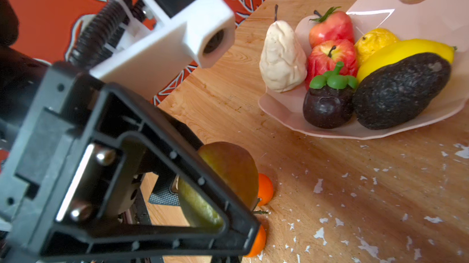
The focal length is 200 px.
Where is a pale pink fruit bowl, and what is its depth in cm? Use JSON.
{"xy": [439, 18], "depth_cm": 24.2}
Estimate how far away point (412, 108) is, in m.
0.176
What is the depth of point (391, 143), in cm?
23.7
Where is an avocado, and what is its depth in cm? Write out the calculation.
Position in the image: (395, 92)
Edge pixels: (393, 63), (413, 117)
Apparent size = √((413 - 393)² + (117 - 63)²) = 58 px
True size ≈ 5.1 cm
Distance = focal length · true size / apparent size = 200 · 5.1 / 58 = 17.6 cm
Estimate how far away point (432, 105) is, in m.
0.196
